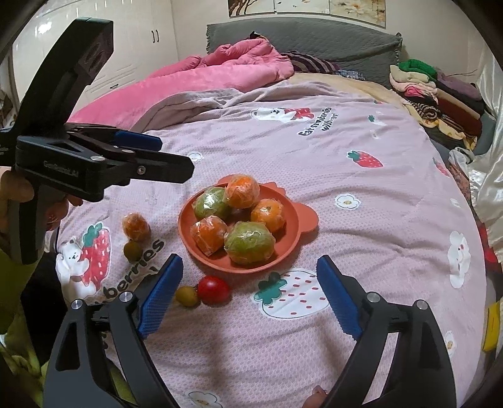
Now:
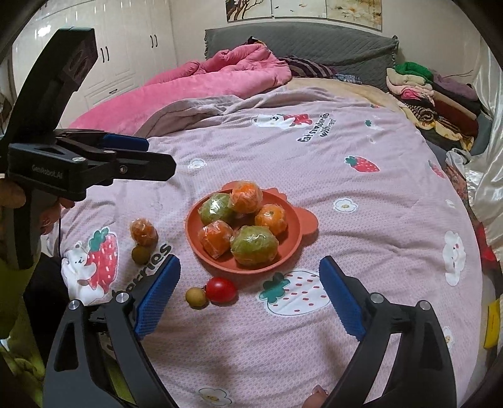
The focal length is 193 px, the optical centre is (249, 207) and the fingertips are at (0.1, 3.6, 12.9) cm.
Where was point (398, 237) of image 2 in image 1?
[402, 236]
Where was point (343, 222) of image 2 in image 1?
[345, 219]
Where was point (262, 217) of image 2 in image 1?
[259, 213]
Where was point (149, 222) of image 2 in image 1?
[142, 216]
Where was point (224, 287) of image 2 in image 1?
[216, 287]
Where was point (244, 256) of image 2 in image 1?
[238, 254]
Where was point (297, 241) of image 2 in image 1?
[296, 238]
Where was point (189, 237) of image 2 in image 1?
[181, 232]
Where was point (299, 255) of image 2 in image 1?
[297, 254]
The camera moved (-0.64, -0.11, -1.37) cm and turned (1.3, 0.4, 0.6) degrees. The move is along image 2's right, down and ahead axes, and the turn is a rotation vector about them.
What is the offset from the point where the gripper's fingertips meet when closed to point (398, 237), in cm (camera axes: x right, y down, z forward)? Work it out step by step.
In image 1: (402, 236)
Lens distortion: too large to triangulate
Depth by eye: about 20.3 cm
Right of the camera: about 20.2 cm
Down from the camera: about 4.1 cm
From the fingertips = (right, down, depth) - fingertips = (20.2, 4.1, 20.3) - (0.1, 3.6, 12.9) = (20.1, 0.5, 7.4) cm
Would closing now pinch that exact spot? no
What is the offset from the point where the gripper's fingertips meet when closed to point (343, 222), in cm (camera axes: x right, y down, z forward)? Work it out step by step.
In image 1: (345, 219)
Lens distortion: small
Without the rotation = (345, 219) rotated by (-1.3, -0.4, -0.6) degrees = (344, 222)
Parallax in x = 344 - 343 = 1 px, too small to triangulate
Depth by eye: about 23.3 cm
Right of the camera: about 12.4 cm
Down from the camera: about 2.0 cm
From the fingertips = (right, down, depth) - fingertips = (12.4, 2.0, 23.3) - (0.1, 3.6, 12.9) = (12.3, -1.6, 10.4) cm
Would closing now pinch that exact spot? no
